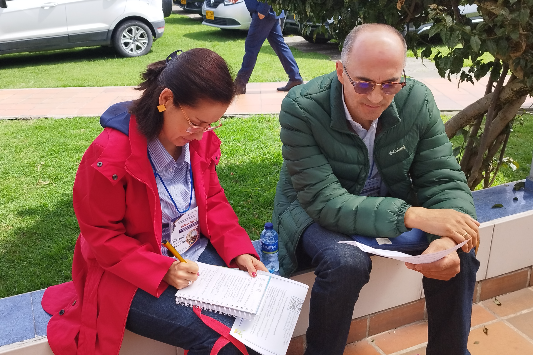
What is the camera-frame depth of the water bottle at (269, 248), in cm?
177.7
